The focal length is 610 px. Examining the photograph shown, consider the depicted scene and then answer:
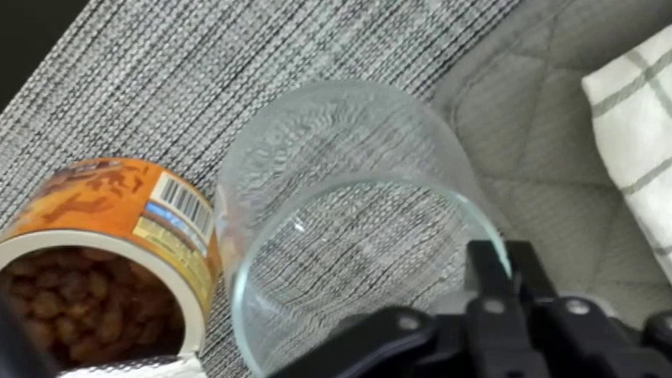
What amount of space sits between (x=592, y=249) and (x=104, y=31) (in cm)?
23.6

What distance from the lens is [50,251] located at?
0.24 m

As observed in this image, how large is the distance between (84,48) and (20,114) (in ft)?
0.13

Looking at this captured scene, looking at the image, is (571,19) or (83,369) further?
(83,369)

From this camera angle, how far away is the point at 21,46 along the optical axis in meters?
0.25

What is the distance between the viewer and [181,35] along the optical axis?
0.24 metres

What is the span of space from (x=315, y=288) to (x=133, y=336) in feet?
0.27

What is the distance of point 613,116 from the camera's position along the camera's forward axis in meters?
0.23

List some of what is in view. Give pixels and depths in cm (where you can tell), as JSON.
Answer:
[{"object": "orange can", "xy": [108, 205], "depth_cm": 23.3}, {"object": "grey woven mat", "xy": [184, 23], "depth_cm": 24.3}, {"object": "clear glass cup", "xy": [341, 128]}]

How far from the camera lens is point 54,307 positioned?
25.2cm

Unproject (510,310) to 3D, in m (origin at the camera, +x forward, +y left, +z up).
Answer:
(0.123, -0.036, -0.025)

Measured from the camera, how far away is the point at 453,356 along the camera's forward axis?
4.67 inches

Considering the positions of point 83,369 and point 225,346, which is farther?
point 225,346

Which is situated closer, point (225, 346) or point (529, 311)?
point (529, 311)

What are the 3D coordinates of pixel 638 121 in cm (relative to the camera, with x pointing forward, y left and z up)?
(22.8, -11.7, 2.6)

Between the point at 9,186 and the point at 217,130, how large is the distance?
0.09m

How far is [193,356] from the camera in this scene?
0.25 meters

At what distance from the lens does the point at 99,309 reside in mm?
261
